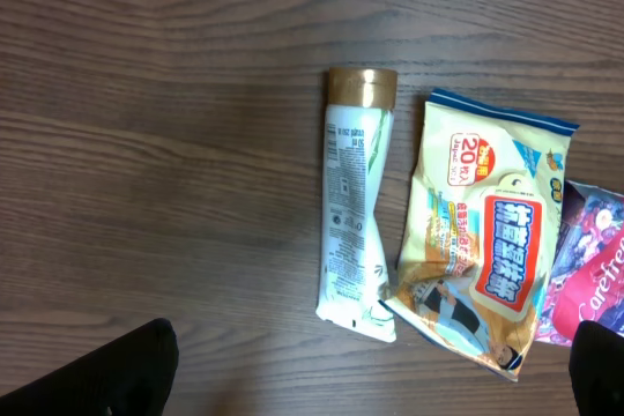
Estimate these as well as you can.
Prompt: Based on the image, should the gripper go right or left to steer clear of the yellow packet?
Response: left

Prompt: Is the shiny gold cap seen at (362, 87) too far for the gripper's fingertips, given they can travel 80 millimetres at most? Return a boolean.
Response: true

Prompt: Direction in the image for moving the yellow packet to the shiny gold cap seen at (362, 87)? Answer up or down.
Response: up

